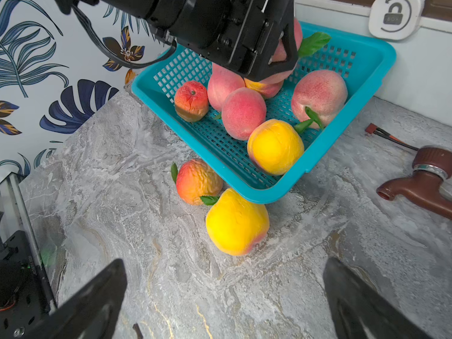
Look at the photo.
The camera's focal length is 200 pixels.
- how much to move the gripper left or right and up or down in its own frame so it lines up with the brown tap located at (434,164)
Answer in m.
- right: 0.243 m, then down: 0.027 m
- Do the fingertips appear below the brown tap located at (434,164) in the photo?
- yes
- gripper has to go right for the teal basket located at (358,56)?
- yes
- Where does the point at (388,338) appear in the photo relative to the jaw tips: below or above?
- below
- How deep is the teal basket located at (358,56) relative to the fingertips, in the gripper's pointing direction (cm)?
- 24.7 cm
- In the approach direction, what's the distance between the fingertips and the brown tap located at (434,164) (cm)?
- 14.7 cm
